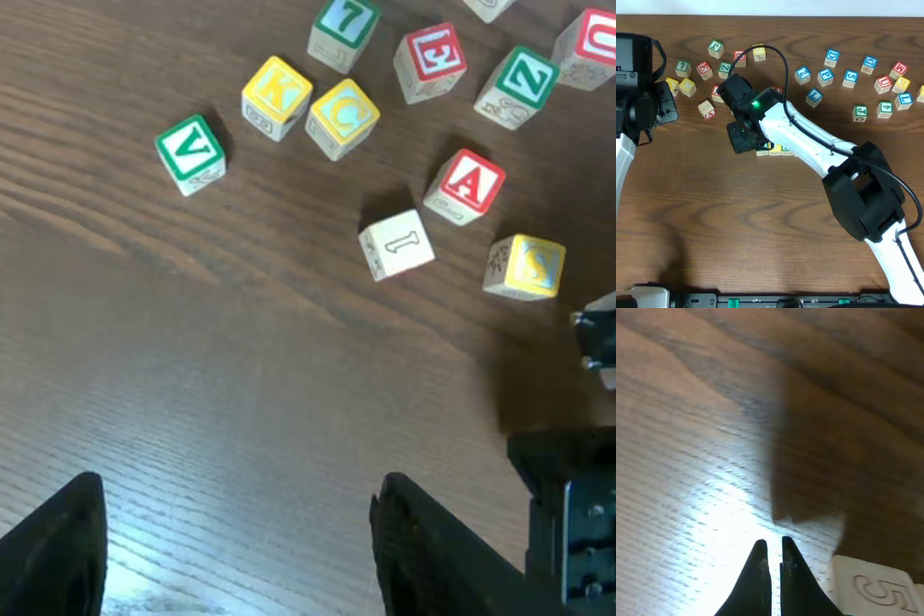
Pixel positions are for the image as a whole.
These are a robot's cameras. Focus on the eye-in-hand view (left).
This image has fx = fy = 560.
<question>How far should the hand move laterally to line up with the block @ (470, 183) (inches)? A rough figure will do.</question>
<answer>right by 5</answer>
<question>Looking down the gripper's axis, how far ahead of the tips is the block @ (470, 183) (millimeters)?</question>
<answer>239</answer>
